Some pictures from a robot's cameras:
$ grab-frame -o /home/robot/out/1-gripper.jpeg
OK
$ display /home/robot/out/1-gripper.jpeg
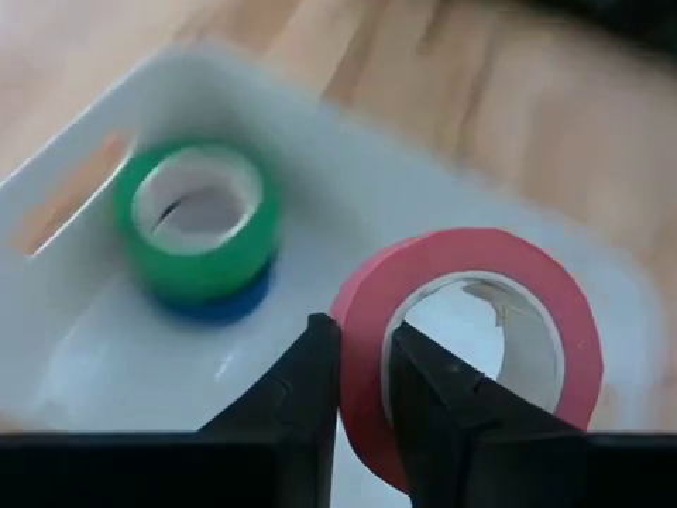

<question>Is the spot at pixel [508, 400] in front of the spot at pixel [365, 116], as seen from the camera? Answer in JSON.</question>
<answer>{"answer": true}</answer>
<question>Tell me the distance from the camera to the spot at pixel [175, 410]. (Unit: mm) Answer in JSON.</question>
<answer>{"answer_mm": 195}</answer>
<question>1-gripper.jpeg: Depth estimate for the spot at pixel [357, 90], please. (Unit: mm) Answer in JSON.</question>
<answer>{"answer_mm": 305}</answer>
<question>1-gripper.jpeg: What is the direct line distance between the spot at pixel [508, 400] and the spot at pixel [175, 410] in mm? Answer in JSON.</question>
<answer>{"answer_mm": 166}</answer>
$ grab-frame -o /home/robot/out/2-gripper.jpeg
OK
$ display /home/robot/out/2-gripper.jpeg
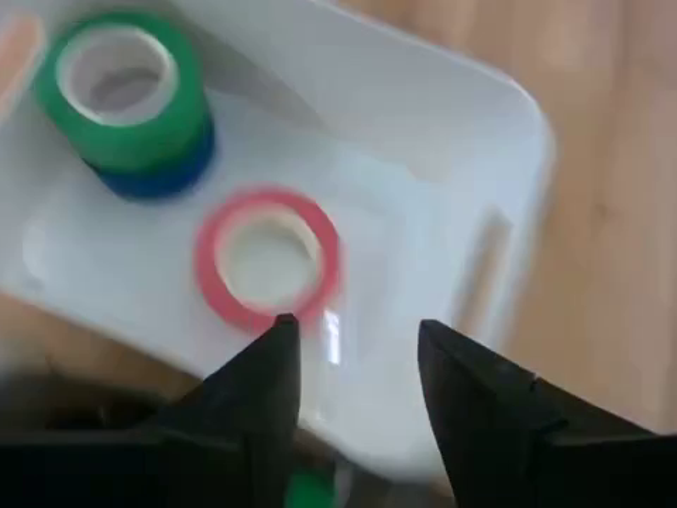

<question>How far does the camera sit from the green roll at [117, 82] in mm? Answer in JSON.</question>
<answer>{"answer_mm": 185}</answer>
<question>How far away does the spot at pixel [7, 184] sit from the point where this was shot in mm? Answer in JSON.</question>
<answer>{"answer_mm": 200}</answer>
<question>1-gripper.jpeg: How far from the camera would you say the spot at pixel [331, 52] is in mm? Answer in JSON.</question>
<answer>{"answer_mm": 316}</answer>
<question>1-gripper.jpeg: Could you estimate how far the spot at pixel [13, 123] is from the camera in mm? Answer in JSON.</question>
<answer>{"answer_mm": 233}</answer>
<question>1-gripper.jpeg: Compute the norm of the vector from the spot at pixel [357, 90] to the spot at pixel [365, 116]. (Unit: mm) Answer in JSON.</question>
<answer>{"answer_mm": 23}</answer>
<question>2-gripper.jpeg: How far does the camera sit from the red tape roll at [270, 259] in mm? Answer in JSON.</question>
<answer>{"answer_mm": 222}</answer>
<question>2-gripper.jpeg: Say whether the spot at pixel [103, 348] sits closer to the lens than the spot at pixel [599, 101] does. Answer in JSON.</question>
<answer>{"answer": true}</answer>
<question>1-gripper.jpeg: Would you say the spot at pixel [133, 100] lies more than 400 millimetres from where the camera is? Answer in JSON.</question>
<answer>{"answer": false}</answer>
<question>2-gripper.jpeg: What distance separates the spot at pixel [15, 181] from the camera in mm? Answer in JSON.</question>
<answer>{"answer_mm": 202}</answer>
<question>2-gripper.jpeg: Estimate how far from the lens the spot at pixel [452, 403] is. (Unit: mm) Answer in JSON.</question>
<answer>{"answer_mm": 86}</answer>
